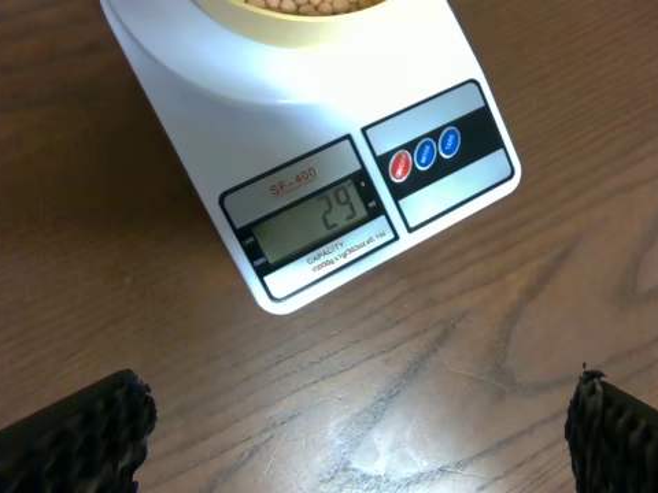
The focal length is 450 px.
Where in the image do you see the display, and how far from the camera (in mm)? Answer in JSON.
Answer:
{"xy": [315, 218], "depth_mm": 207}

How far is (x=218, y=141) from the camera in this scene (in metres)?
0.20

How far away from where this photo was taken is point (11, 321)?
0.21 m

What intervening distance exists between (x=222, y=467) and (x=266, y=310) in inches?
3.10

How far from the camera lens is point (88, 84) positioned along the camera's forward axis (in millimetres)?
217

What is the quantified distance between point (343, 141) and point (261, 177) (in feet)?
0.14

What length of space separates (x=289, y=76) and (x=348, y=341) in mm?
128

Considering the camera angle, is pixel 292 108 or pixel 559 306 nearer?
pixel 292 108

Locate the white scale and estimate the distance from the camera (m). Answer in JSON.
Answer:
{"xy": [199, 123], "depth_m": 0.198}

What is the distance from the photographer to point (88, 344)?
209mm

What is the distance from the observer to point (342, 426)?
221mm

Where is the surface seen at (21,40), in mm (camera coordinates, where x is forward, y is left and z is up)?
(215, 140, 94)

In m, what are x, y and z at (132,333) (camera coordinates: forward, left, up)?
(0.212, 0.090, -0.040)

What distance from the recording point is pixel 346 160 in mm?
209

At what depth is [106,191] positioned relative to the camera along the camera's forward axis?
0.705ft

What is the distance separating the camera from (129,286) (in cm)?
21.3

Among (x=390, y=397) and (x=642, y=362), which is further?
(x=642, y=362)

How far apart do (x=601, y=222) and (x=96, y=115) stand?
27.4 centimetres
